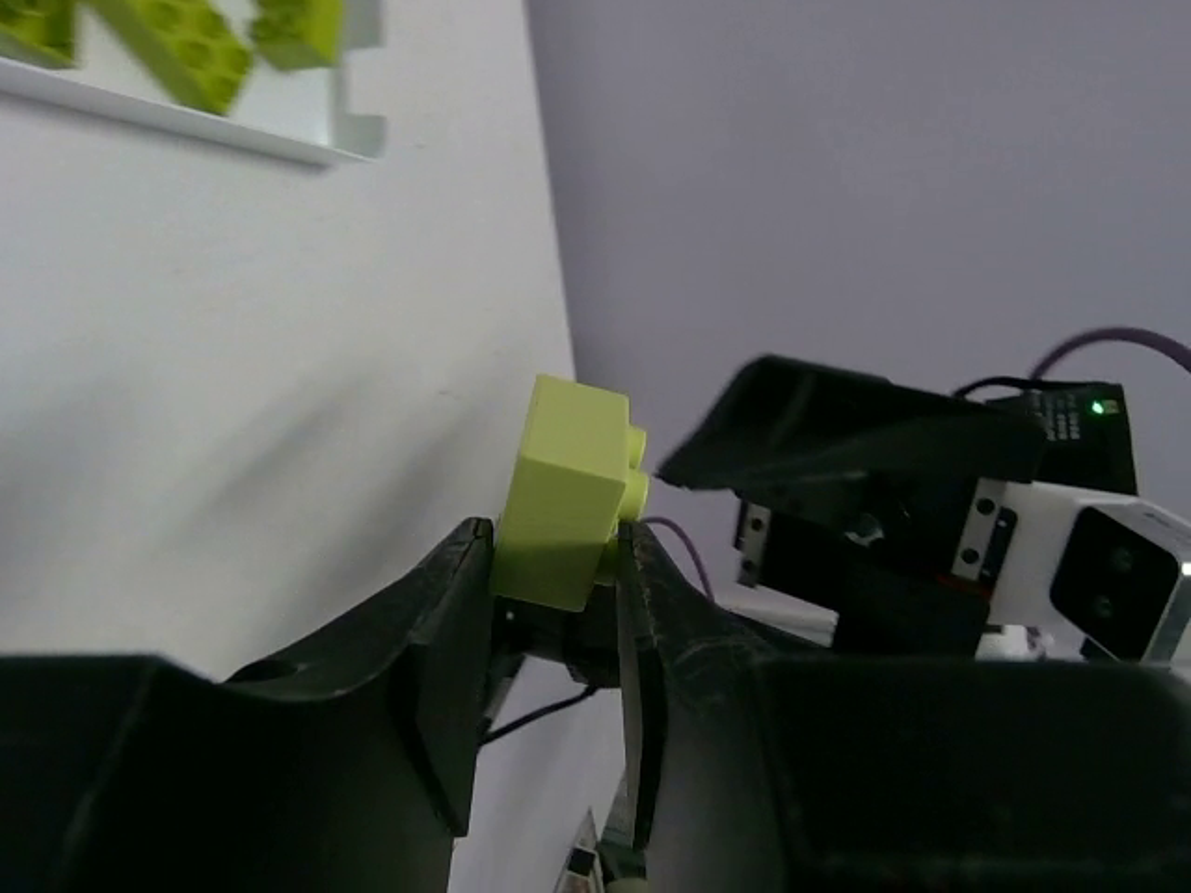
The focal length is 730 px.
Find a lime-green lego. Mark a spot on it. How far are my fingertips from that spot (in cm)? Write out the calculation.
Where the fingertips would meet: at (555, 536), depth ≈ 14.9 cm
Lime-green lego: at (568, 492), depth ≈ 12.6 cm
Ahead = object depth - fingertip depth = 12.6 - 14.9 = -2.3 cm
Right of the fingertips ≈ 0.3 cm
Down from the fingertips ≈ -1.0 cm
Straight-line distance = √(ahead² + right² + down²) = √((-2.3)² + 0.3² + (-1.0)²) = 2.5 cm
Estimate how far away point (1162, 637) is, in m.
0.221
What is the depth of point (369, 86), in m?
0.406
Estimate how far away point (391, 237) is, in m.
0.440
